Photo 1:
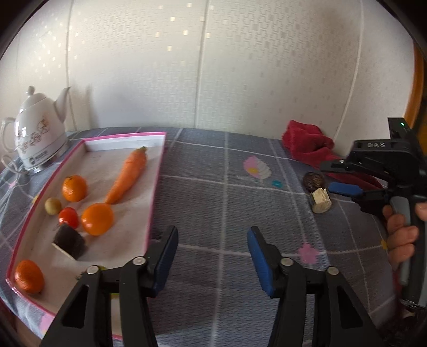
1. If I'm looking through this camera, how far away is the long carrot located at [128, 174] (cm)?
19.8 cm
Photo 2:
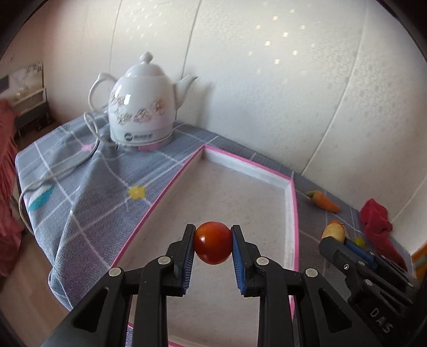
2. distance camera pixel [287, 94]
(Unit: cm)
29.4 cm
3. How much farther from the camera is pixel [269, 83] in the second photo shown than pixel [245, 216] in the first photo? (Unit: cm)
10.1 cm
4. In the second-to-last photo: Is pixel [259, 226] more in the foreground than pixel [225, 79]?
Yes
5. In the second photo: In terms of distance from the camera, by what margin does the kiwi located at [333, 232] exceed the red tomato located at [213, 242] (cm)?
2.0 cm
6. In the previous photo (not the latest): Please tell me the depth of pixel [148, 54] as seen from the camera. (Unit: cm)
25.2 cm
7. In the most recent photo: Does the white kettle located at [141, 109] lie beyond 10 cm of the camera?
Yes
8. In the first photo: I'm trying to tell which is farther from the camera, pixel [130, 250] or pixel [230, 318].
Pixel [130, 250]
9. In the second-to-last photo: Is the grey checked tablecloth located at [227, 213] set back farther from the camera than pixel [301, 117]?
No
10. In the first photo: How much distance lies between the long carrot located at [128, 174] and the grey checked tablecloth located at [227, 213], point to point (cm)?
13.9 cm
